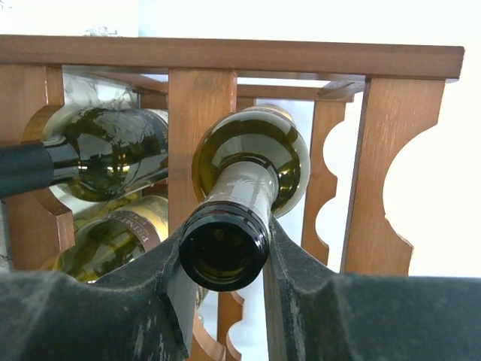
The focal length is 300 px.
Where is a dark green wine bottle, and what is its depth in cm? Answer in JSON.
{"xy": [107, 153], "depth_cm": 20.2}
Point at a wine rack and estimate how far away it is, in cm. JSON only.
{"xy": [401, 79], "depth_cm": 14.9}
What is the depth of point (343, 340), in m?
0.030
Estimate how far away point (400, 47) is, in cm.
14.1
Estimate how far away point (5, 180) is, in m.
0.143
